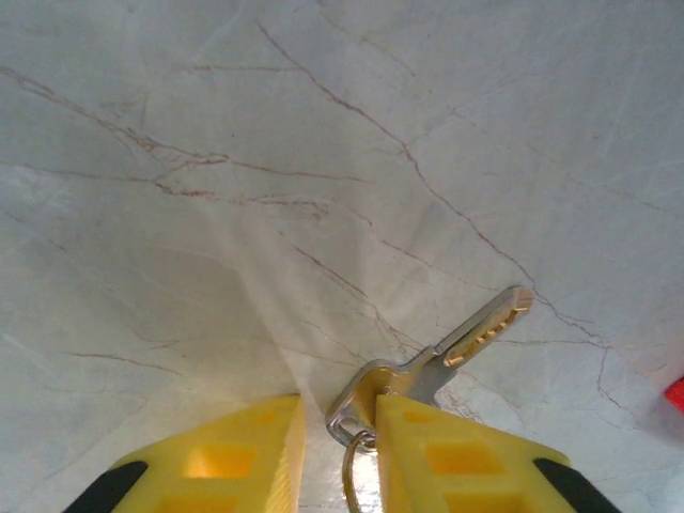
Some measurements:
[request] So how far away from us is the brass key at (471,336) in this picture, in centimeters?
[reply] Close to 9.0 centimeters.
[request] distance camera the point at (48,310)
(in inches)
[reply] Close to 2.7 inches.
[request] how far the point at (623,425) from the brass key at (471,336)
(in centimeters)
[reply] Straight line: 7.3 centimeters.
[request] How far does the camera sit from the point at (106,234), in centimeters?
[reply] Roughly 6.4 centimeters.
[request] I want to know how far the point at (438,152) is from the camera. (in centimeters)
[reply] Estimated at 6.8 centimeters.
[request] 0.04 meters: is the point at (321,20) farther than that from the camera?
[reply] Yes.
